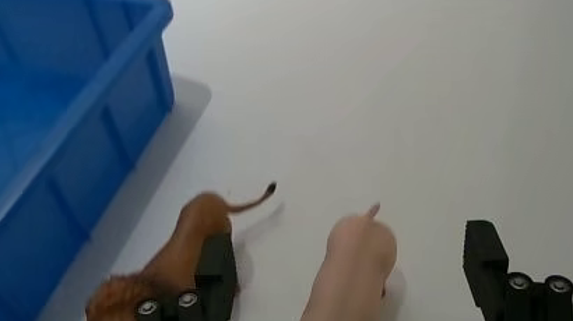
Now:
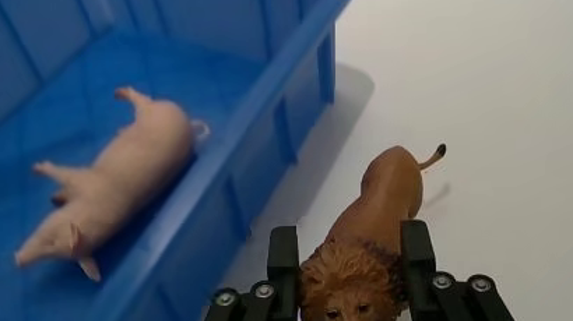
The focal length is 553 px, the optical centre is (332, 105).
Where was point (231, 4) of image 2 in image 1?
[69, 31]
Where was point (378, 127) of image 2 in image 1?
[213, 133]
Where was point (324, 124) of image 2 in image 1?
[163, 132]
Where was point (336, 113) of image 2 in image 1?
[173, 122]
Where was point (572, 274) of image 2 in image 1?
hidden
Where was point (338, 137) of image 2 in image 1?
[175, 142]
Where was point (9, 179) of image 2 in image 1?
out of view
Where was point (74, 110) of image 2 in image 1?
out of view
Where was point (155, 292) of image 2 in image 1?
out of view
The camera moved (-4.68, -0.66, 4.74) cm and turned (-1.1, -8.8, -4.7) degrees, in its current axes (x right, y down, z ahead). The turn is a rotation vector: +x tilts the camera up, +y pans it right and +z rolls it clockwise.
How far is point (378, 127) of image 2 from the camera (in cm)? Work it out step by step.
Match in image 1: (213, 133)
Lens distortion: small
Corrected for the turn = (213, 133) rotated by (1.1, 8.8, 4.7) degrees = (298, 116)
Parallax in x = 298 - 378 = -80 px
Pixels from centre = 298 - 332 = -34 px
Depth = (focal length * move right - pixels from centre * move ahead) / parallax = (553 * (-4.68) - (-34) * 4.74) / (-80) = (-2588.04 - (-161.16)) / (-80) = -2426.88 / (-80) = 30.3 cm
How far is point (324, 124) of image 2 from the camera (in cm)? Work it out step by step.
Match in image 1: (163, 132)
Lens distortion: small
Corrected for the turn = (163, 132) rotated by (1.1, 8.8, 4.7) degrees = (251, 111)
Parallax in x = 251 - 324 = -73 px
Pixels from centre = 251 - 332 = -81 px
Depth = (focal length * move right - pixels from centre * move ahead) / parallax = (553 * (-4.68) - (-81) * 4.74) / (-73) = (-2588.04 - (-383.94)) / (-73) = -2204.1 / (-73) = 30.2 cm
